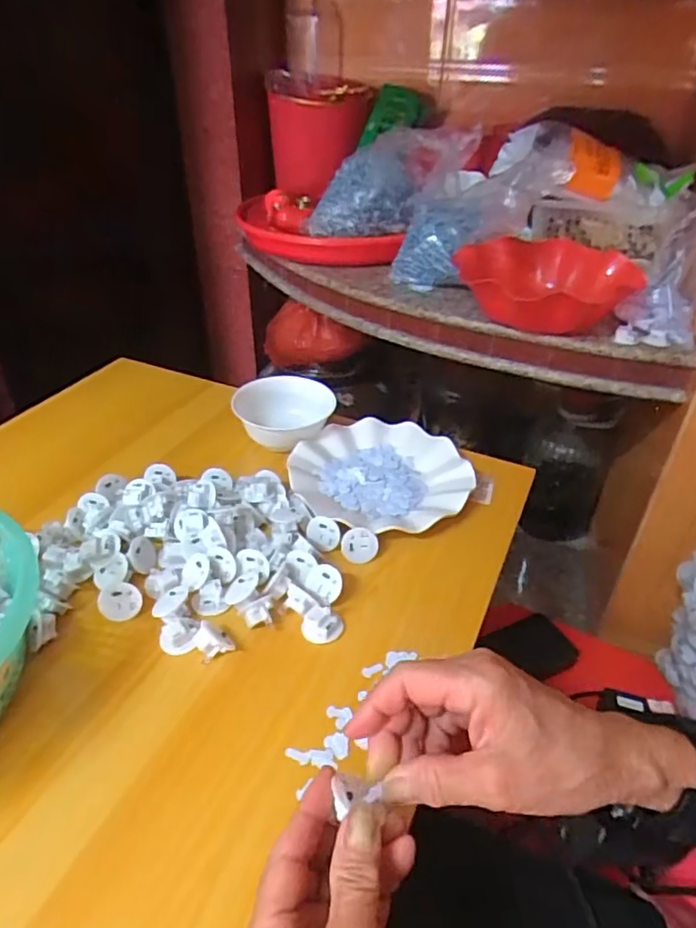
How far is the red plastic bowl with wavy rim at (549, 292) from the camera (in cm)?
77.5
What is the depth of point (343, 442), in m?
0.617
